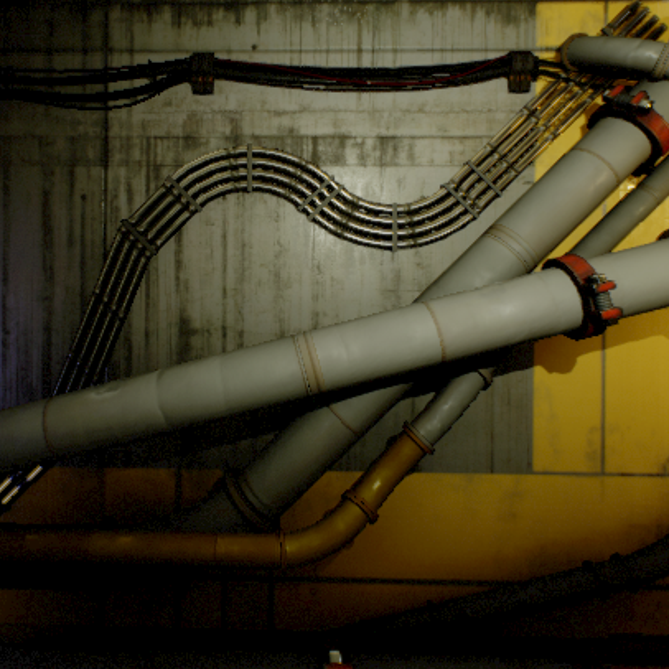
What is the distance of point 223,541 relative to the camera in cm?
422

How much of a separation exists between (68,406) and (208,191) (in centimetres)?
228

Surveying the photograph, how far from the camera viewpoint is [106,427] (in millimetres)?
3834

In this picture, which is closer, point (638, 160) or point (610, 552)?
point (638, 160)

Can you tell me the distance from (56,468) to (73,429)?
158cm

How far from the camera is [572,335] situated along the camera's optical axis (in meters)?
4.37

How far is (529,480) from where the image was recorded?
18.2 feet

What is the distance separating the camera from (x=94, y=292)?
478 centimetres

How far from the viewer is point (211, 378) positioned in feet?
12.8

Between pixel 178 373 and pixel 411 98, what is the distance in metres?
3.36

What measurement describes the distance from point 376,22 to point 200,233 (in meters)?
2.64

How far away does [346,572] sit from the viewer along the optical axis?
5.46 meters

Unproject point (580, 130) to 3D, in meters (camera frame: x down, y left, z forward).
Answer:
(-1.96, -2.31, 5.17)

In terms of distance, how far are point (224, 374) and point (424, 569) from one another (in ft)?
9.86

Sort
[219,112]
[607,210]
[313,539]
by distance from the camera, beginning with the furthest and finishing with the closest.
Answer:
[607,210] > [219,112] > [313,539]

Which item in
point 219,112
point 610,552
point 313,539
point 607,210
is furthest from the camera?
point 610,552

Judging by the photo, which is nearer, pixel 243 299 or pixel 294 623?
pixel 243 299

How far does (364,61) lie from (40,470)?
198 inches

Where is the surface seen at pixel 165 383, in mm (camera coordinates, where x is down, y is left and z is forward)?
(356, 1280, 3895)

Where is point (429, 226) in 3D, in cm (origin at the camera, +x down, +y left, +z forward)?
(-104, -87, 505)

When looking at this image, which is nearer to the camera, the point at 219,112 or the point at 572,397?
the point at 219,112

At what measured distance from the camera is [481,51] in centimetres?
497

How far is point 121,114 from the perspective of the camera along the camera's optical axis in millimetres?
4673
